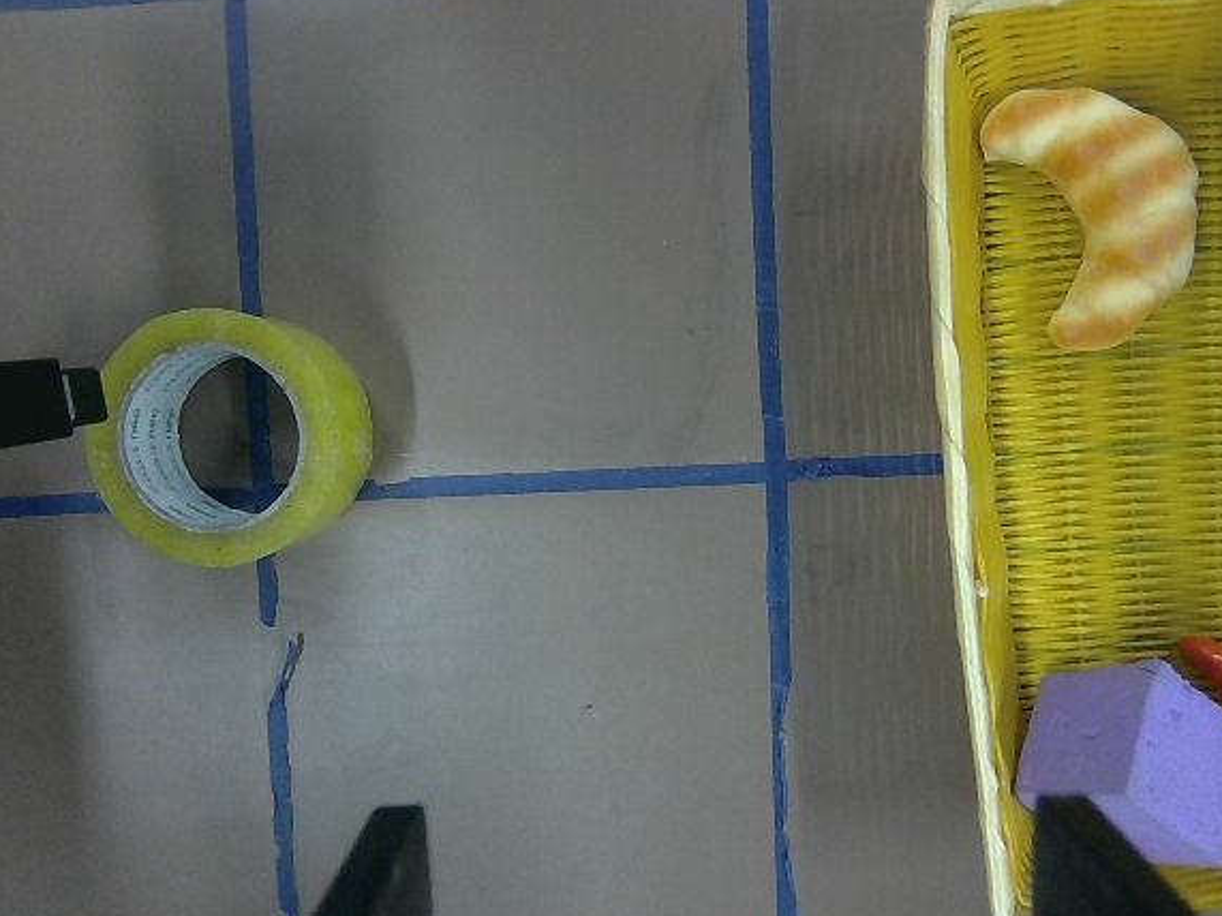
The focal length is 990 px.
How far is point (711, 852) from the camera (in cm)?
47.8
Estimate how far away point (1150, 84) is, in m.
0.44
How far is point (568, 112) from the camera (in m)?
0.46
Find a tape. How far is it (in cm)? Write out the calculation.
Position in the image: (140, 471)
Edge pixels: (202, 563), (258, 317)
Size in the image = sqrt((258 - 202)^2 + (563 - 317)^2) = 252 px
True size: about 10.9 cm
Distance = focal length * true size / size in the image = 990 * 10.9 / 252 = 42.8 cm
